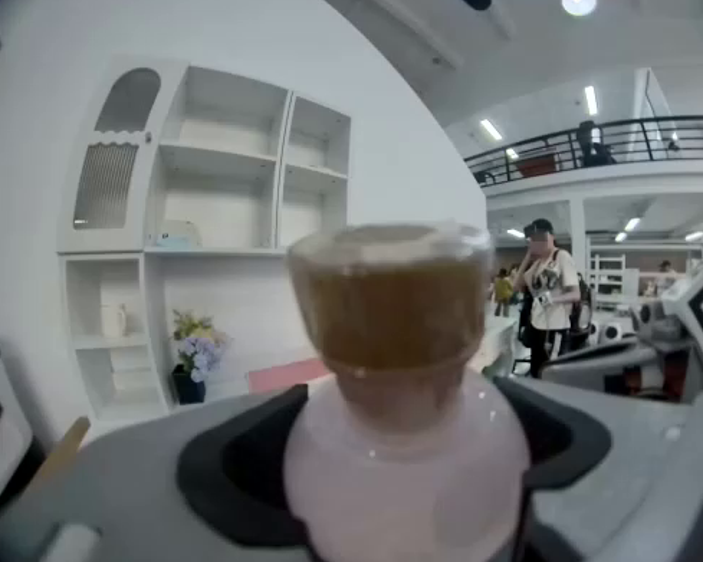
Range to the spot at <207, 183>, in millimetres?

Approx. 773 mm.

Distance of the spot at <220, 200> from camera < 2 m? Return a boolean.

True

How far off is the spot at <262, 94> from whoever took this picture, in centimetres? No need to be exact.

Approx. 67 cm.

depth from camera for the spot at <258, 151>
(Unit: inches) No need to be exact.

Approx. 33 in.

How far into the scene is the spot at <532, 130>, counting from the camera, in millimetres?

Approx. 2537 mm.

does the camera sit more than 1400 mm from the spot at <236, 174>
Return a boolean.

False

